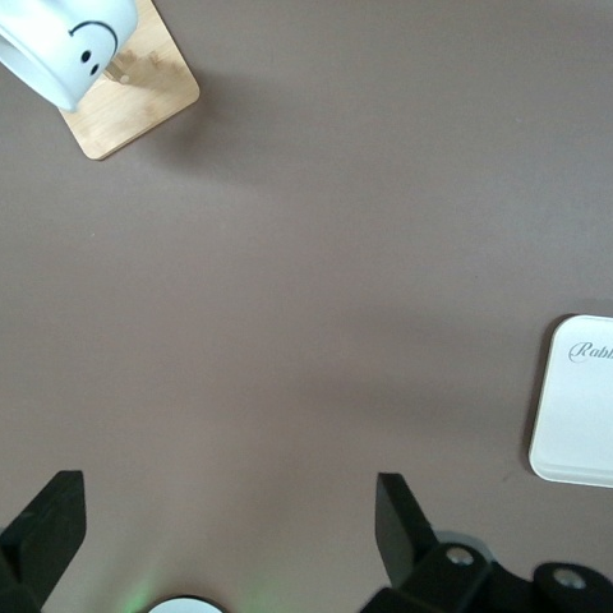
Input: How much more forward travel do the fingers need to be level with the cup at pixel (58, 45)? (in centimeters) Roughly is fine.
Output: 17 cm
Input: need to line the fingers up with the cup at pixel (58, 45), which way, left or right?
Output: left
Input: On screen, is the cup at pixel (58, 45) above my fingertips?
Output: yes
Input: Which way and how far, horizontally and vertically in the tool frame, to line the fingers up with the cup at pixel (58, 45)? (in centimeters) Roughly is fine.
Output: 12 cm left, 22 cm up
